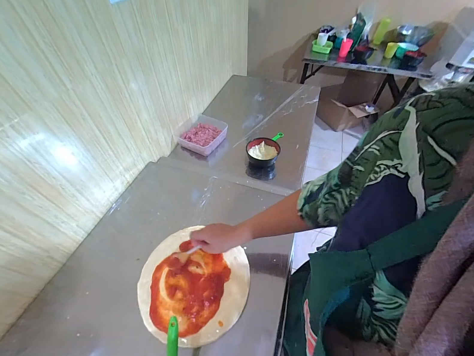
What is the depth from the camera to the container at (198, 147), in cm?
98.8
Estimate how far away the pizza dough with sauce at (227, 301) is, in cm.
53.8
